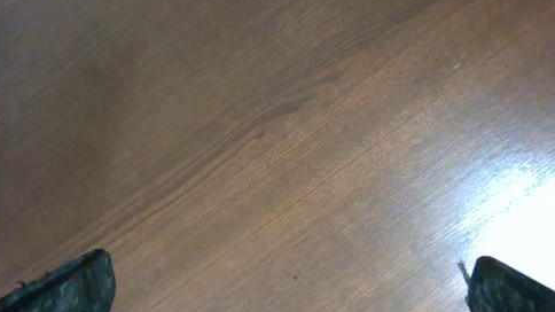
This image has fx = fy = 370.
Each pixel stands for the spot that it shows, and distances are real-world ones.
1. Determine the distance from pixel <493, 268> to pixel <133, 268>.
36.3 centimetres.
2. What's the camera's distance to pixel <23, 63>?
39.5 centimetres.
3. Tell me the distance between the camera and pixel <208, 273>.
37.4 centimetres.
